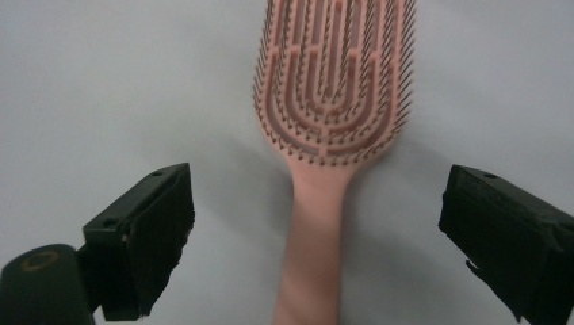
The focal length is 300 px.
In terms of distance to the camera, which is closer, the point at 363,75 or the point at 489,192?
the point at 489,192

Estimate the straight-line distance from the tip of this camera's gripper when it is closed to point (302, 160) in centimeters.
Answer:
1.7

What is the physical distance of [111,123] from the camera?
0.157 metres

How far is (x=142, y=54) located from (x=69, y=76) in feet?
0.140

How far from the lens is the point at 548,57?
14.8 centimetres

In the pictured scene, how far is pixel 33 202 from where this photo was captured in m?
0.152

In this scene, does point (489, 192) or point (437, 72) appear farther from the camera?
point (437, 72)

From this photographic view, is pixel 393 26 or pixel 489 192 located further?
pixel 393 26

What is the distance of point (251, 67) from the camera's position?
157 millimetres

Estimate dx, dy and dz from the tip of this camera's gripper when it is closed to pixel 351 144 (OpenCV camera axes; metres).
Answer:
(0.020, -0.014, 0.019)

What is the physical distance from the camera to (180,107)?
15.6 centimetres

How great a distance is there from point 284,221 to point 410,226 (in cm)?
6.0

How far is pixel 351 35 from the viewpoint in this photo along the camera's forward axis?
0.148 m

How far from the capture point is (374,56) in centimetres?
14.5

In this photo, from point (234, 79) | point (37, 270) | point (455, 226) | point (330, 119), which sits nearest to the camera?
point (37, 270)

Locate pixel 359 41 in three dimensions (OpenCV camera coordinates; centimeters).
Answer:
(3.7, -6.0, 14.7)

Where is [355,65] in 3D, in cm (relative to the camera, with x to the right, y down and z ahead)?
(3.4, -4.8, 14.5)

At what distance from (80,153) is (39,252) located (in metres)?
0.114

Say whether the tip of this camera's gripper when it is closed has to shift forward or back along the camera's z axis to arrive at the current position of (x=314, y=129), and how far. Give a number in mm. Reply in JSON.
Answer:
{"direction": "forward", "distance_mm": 22}

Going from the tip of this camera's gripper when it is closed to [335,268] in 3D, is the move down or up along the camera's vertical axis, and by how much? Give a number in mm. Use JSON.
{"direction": "down", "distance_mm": 37}

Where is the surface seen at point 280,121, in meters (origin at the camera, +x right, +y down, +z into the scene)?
(-0.003, -0.019, 0.138)

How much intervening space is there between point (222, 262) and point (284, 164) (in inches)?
2.21

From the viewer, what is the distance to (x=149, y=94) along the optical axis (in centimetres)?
15.8

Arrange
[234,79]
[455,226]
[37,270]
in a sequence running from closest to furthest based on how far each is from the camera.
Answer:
1. [37,270]
2. [455,226]
3. [234,79]

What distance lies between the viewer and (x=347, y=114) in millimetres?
138

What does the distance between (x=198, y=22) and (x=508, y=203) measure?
0.164 m

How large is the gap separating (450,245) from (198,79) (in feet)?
0.495
